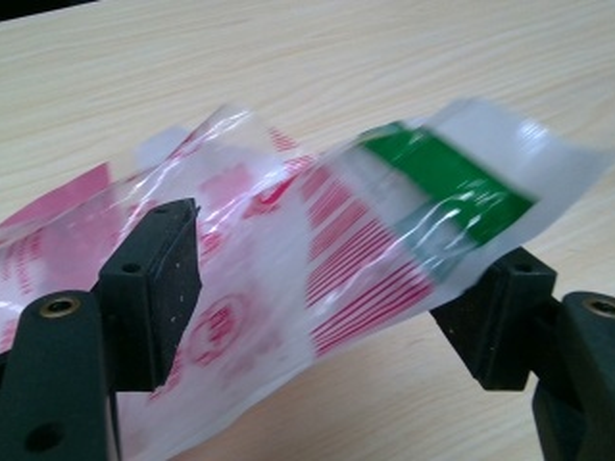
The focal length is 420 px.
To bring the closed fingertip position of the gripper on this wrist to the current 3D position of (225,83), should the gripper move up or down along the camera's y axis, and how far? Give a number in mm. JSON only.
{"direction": "up", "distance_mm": 107}

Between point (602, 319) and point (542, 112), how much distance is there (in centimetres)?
24.4

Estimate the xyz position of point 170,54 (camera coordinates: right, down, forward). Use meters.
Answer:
(-0.109, -0.139, 0.322)

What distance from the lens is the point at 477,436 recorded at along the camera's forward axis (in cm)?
15.2

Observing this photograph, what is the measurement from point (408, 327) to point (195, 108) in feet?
0.646

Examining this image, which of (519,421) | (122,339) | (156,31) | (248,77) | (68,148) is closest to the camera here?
(122,339)

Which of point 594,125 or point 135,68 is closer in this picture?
point 594,125

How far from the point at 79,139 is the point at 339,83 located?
177 millimetres

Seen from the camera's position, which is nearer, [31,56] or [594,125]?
[594,125]

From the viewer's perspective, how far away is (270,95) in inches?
11.22

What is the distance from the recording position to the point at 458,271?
0.080m

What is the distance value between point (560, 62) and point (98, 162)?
0.322 m

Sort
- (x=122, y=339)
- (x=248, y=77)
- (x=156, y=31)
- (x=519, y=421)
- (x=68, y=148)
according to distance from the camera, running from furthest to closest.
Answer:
(x=156, y=31) → (x=248, y=77) → (x=68, y=148) → (x=519, y=421) → (x=122, y=339)

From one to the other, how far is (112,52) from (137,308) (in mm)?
328

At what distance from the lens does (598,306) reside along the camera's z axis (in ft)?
0.230

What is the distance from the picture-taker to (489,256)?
0.079 m

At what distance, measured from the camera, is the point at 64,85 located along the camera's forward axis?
298 millimetres

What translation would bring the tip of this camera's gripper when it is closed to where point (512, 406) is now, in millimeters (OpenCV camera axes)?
(73, 63, 47)

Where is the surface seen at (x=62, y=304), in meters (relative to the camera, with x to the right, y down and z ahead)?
(-0.041, 0.012, 0.067)

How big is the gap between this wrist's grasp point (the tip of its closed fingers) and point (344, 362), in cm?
7.7

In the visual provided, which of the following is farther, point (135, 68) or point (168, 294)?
point (135, 68)

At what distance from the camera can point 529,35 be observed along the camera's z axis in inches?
13.04

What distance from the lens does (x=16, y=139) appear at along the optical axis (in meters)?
0.259

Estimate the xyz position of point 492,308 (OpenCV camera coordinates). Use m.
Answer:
(0.033, 0.014, 0.076)

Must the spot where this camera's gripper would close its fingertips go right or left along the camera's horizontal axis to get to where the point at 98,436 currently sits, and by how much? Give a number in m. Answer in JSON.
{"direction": "left", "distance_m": 0.026}

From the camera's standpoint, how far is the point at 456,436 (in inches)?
5.97

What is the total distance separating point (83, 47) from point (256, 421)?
1.092 feet
